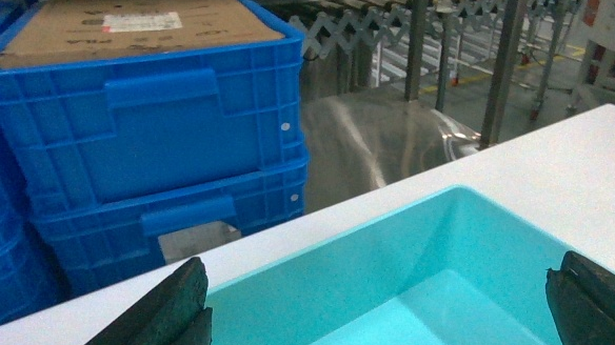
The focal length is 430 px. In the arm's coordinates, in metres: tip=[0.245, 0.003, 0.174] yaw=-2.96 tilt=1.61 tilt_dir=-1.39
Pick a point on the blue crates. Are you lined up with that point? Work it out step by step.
Blue crates: at (159, 125)
Where the gripper would land if lowered straight down: below the image
Offset right in the image ≈ -0.206 m
Offset up in the image ≈ 0.346 m
Image right, in the arm's axes = (cos(yaw), sin(yaw)) = (cos(-2.96), sin(-2.96)) = (-0.984, -0.181)
Image up, in the arm's axes = (-sin(yaw), cos(yaw)) = (0.181, -0.984)
Move = offset right * image right + offset up * image up = -0.206 * (-0.984, -0.181) + 0.346 * (0.181, -0.984) = (0.265, -0.303) m
New position = tip + move = (0.245, 0.003) + (0.265, -0.303) = (0.510, -0.300) m
Distance to move = sqrt(0.265^2 + (-0.303)^2) = 0.403 m
Lined up (within 0.02 m)? 0.403 >= 0.02, so no
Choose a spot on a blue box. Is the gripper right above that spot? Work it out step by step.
Blue box: at (421, 303)
Where the gripper would land if lowered straight down: below the image
Offset right in the image ≈ 0.063 m
Offset up in the image ≈ 0.218 m
Image right, in the arm's axes = (cos(yaw), sin(yaw)) = (cos(-2.96), sin(-2.96)) = (-0.984, -0.181)
Image up, in the arm's axes = (-sin(yaw), cos(yaw)) = (0.181, -0.984)
Move = offset right * image right + offset up * image up = 0.063 * (-0.984, -0.181) + 0.218 * (0.181, -0.984) = (-0.023, -0.226) m
New position = tip + move = (0.245, 0.003) + (-0.023, -0.226) = (0.222, -0.223) m
Distance to move = sqrt((-0.023)^2 + (-0.226)^2) = 0.227 m
Lined up (within 0.02 m)? 0.227 >= 0.02, so no
